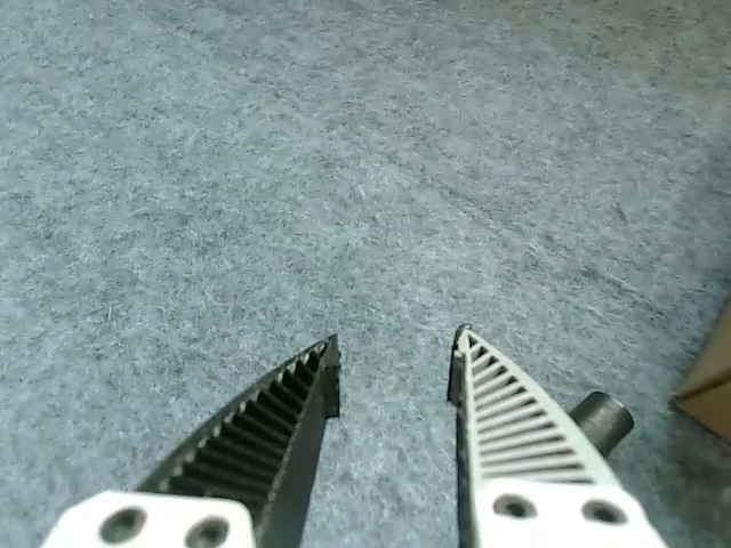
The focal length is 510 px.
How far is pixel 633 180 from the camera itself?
0.817 ft

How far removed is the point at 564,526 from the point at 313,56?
27.9cm

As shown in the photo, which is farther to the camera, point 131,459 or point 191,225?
point 191,225

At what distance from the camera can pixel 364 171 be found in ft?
0.827

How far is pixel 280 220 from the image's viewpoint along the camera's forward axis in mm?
238

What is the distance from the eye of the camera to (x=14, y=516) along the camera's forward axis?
0.176m

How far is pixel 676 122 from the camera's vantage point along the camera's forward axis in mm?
268

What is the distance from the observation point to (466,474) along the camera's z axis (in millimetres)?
86

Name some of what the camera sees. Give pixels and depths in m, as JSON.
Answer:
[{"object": "sleeve", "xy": [602, 421], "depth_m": 0.178}]

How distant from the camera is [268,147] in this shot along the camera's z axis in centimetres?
26.0

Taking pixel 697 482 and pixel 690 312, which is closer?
pixel 697 482

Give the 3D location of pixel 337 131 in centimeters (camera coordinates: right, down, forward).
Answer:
(-1.4, -7.3, 26.5)

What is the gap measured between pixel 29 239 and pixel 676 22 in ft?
1.219

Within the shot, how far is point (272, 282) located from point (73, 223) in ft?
0.323

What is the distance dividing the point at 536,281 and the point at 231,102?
0.181 m

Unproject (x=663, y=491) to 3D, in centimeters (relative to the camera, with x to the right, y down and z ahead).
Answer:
(10.5, 7.6, 18.1)

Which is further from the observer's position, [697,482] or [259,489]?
[697,482]

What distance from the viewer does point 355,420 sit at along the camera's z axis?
0.193 meters
